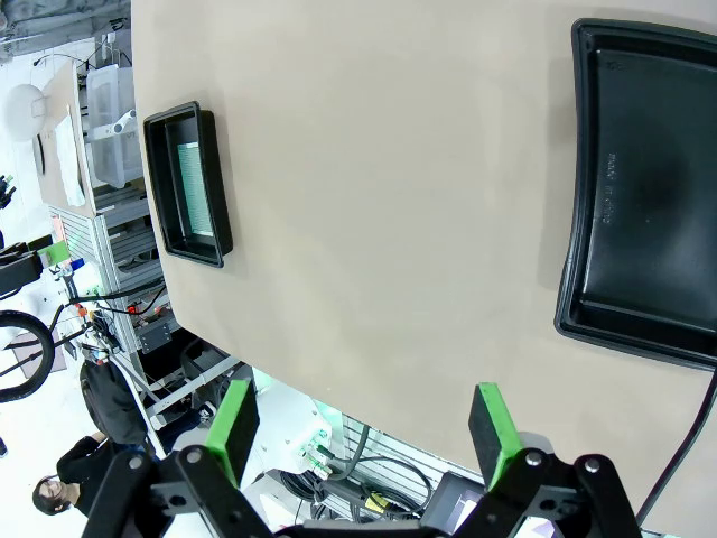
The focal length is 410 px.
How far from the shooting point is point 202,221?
484 mm

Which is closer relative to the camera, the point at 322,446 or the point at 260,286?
the point at 260,286

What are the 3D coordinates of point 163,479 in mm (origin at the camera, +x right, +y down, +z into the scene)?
(-51, 52, 87)

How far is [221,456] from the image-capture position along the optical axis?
0.098 m

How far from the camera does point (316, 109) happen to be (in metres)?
0.319

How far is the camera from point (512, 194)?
0.823 feet

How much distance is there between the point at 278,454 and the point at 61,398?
2.517 meters

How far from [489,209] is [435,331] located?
0.116 metres

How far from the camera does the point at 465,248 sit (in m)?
0.287

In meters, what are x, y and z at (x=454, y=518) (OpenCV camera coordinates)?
(0.148, 0.368, 0.529)

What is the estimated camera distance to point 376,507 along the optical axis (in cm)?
68.7

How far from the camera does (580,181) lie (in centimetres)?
19.0

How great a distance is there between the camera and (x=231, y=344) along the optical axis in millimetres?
557

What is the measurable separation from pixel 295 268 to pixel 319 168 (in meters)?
0.113

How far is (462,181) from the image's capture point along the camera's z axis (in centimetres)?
26.9

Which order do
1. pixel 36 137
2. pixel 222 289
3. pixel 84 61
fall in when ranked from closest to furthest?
pixel 222 289, pixel 36 137, pixel 84 61

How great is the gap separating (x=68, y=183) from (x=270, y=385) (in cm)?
121.7

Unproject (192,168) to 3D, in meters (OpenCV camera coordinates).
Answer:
(-0.205, -0.136, 0.457)

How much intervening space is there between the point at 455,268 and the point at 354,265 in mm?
97

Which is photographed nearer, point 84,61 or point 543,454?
point 543,454

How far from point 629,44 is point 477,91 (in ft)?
0.350

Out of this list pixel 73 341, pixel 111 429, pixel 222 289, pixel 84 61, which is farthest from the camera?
pixel 84 61

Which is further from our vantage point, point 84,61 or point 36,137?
point 84,61
